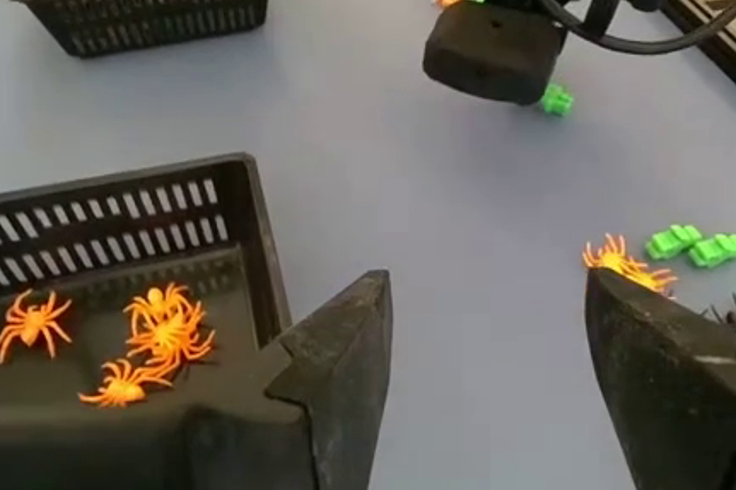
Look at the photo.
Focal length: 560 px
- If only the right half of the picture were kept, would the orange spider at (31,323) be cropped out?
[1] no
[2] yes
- [2] yes
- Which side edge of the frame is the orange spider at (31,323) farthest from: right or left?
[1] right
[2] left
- [1] right
